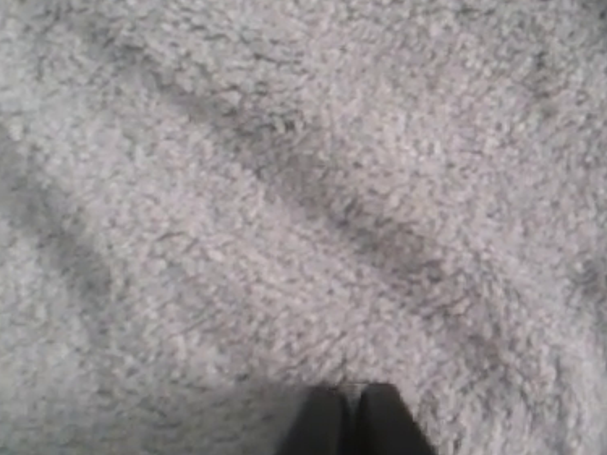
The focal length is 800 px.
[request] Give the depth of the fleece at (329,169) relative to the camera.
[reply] 4.6 inches
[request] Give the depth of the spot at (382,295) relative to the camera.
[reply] 4.6 inches
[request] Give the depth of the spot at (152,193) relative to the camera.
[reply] 4.7 inches
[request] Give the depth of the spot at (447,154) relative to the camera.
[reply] 4.7 inches
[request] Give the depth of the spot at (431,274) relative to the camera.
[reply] 4.6 inches
